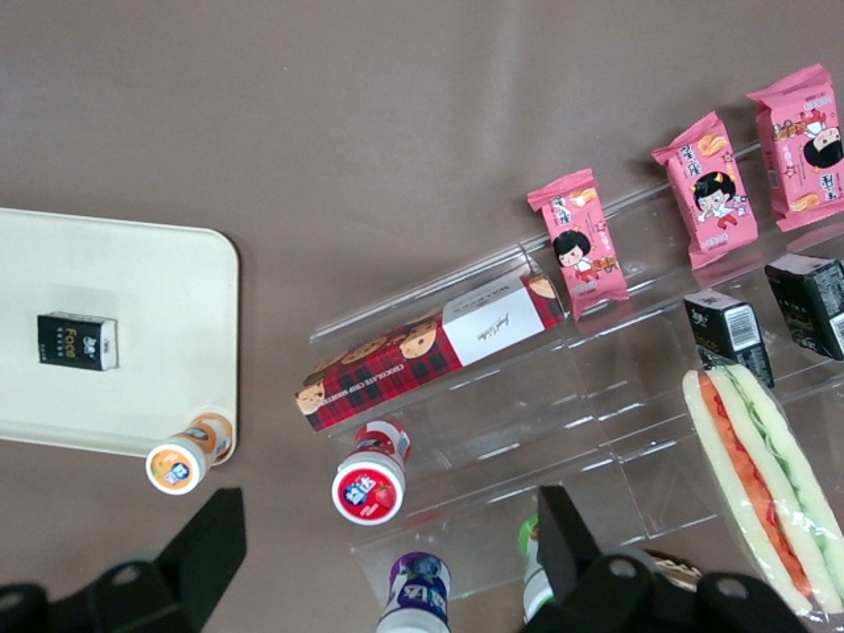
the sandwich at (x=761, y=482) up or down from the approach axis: Down.
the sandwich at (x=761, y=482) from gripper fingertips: 27.6 centimeters.
